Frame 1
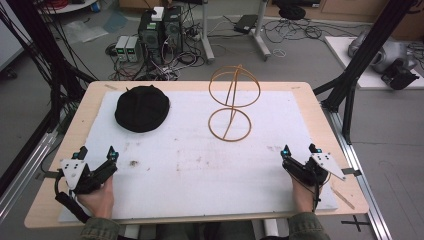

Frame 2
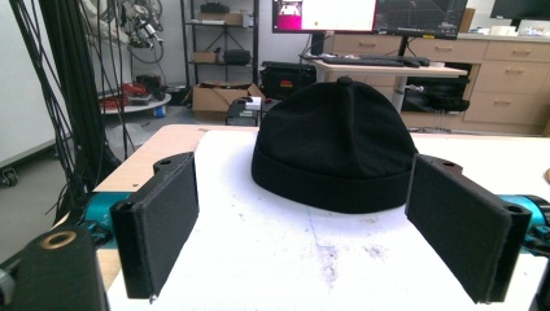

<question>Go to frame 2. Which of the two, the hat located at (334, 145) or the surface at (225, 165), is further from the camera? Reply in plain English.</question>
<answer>The surface at (225, 165).</answer>
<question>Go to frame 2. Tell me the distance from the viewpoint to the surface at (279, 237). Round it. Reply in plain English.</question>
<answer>9 in or so.</answer>
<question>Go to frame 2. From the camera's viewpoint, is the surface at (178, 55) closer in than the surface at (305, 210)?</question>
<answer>no</answer>
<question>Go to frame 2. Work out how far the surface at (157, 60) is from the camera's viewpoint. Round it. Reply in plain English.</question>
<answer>119 in from the camera.</answer>
